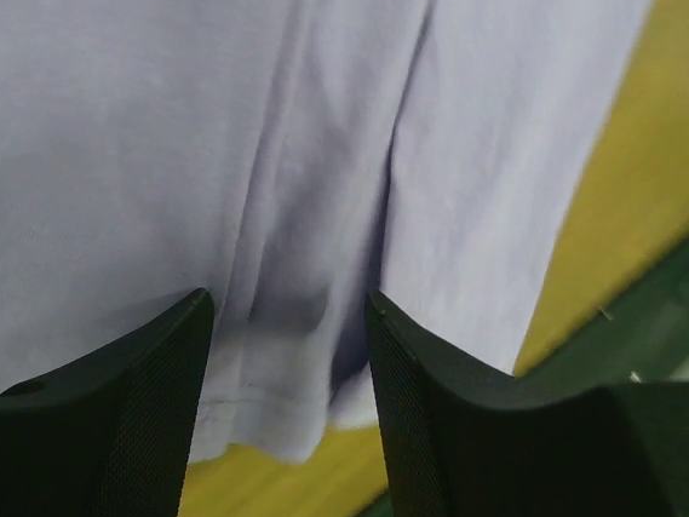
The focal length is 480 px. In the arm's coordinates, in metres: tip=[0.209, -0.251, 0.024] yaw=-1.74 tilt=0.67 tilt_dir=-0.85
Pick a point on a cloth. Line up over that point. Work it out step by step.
Cloth: at (290, 128)
Going straight down, the gripper lands at: (267, 280)
Offset right in the image ~ 0.010 m
Offset up in the image ~ 0.049 m
Image right, in the arm's axes = (cos(yaw), sin(yaw)) = (cos(-1.74), sin(-1.74)) = (-0.168, -0.986)
Image up, in the arm's axes = (-sin(yaw), cos(yaw)) = (0.986, -0.168)
Move = offset right * image right + offset up * image up = 0.010 * (-0.168, -0.986) + 0.049 * (0.986, -0.168) = (0.047, -0.018) m
Goal = tip + move = (0.209, -0.251) + (0.047, -0.018) = (0.256, -0.269) m
Distance to move = sqrt(0.047**2 + (-0.018)**2) = 0.050 m
Lined up to begin with (within 0.02 m)? 0.050 >= 0.02, so no
